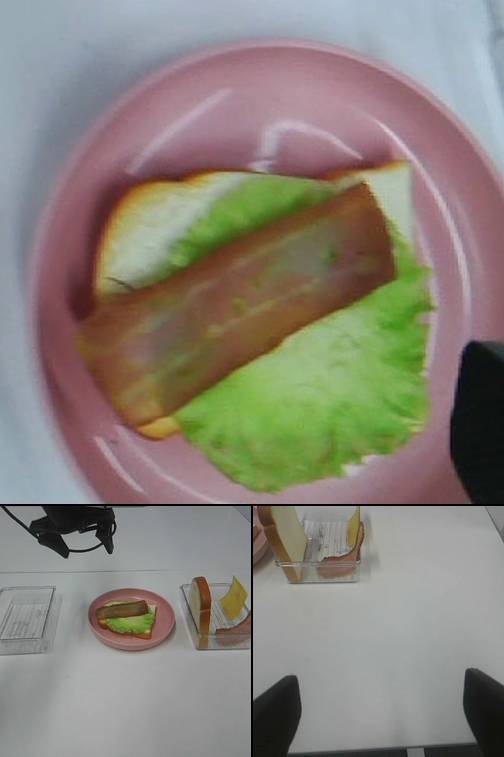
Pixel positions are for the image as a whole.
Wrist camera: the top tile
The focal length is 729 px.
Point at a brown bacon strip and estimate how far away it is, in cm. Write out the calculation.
Pixel: (236, 298)
Edges: (94, 379), (386, 233)
Size in pixels = √((386 − 94)² + (379 − 233)²) = 326 px
Actual size ≈ 12.3 cm
Depth = focal length × actual size / size in pixels = 729 × 12.3 / 326 = 27.5 cm
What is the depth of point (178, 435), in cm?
28.1
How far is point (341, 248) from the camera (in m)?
0.275
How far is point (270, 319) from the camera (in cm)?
26.5
